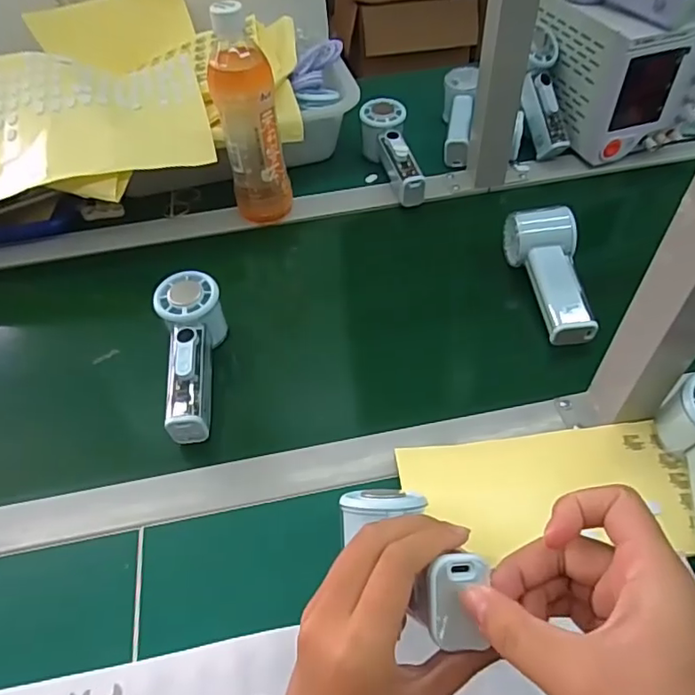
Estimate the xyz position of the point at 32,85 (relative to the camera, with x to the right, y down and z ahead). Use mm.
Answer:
(-357, -297, 620)

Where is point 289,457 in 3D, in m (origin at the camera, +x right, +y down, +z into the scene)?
(-0.050, 0.094, 0.470)

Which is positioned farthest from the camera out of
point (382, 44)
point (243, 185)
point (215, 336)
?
point (382, 44)

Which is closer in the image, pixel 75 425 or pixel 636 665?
pixel 636 665

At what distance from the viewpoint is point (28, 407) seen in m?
0.606

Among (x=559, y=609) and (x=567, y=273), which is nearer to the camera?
(x=559, y=609)

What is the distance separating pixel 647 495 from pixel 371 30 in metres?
2.147

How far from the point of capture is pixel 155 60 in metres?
0.703

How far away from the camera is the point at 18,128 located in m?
0.590

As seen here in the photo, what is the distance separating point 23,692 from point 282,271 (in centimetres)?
50.8

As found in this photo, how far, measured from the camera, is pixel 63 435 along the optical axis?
2.087ft

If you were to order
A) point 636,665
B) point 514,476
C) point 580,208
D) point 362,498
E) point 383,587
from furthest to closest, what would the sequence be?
1. point 580,208
2. point 514,476
3. point 362,498
4. point 383,587
5. point 636,665

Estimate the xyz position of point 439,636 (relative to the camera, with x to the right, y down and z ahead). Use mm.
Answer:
(40, 125, 237)

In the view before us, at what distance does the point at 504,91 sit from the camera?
0.570 metres

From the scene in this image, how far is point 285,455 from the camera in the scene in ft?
1.546

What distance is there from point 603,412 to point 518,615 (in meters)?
0.281

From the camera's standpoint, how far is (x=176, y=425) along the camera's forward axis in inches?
17.33

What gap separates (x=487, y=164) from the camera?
633 mm

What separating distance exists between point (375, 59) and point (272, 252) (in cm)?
182.1

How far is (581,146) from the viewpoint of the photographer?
0.668 metres

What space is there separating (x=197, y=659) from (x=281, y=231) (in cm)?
50.7

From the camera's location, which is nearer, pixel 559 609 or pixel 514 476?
pixel 559 609

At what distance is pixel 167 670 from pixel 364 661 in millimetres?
186
